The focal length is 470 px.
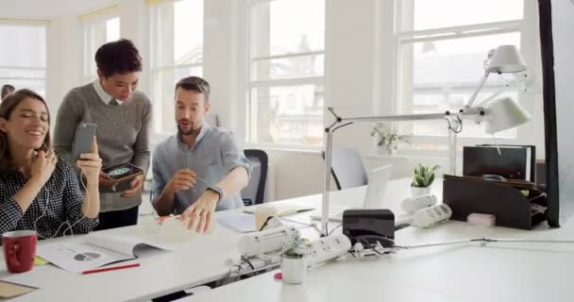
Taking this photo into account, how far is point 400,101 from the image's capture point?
401 cm

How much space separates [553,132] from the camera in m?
1.37

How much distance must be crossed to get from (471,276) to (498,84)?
8.80 feet

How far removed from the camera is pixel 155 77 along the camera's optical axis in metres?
6.19

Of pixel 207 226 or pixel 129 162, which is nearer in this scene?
pixel 207 226

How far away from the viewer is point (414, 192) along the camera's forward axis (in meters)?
2.31

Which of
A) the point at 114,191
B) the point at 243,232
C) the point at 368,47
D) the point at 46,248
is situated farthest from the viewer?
the point at 368,47

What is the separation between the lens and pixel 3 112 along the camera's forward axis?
1.62 metres

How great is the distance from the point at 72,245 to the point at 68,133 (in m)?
0.74

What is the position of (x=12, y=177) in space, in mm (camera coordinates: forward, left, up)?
(1571, 914, -90)

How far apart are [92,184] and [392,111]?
2.82 metres

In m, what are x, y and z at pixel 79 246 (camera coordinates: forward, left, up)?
(1.46, 0.64, -0.30)

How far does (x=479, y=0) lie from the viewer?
358cm

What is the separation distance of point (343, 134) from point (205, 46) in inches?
82.2

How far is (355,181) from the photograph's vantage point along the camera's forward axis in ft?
10.6

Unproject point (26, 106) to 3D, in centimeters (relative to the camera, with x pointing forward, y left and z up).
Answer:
(163, 90, 15)

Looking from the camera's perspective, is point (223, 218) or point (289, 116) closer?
point (223, 218)

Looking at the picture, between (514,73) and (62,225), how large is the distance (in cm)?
270

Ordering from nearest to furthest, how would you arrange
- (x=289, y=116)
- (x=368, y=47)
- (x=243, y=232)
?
(x=243, y=232), (x=368, y=47), (x=289, y=116)

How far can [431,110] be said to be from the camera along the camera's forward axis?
153 inches

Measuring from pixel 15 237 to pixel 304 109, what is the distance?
12.0 ft

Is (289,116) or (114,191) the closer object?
(114,191)

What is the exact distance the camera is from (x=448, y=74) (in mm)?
3781
